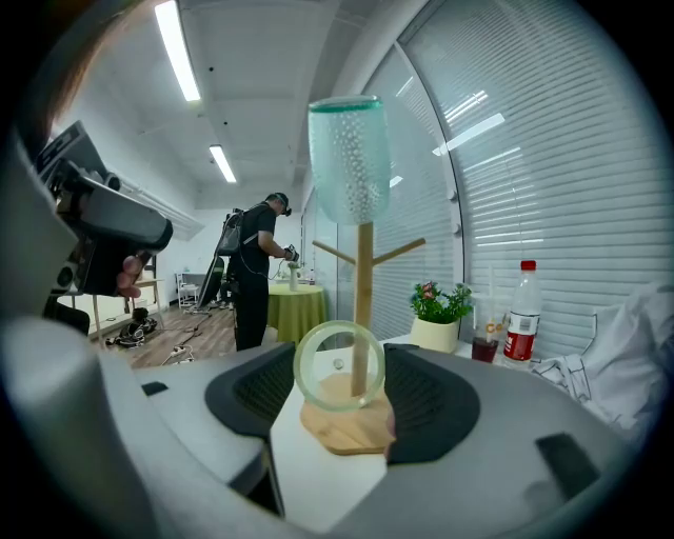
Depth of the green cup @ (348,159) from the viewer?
0.10 meters
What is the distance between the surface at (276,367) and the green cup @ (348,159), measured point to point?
0.14 meters
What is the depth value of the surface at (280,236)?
3.95 meters
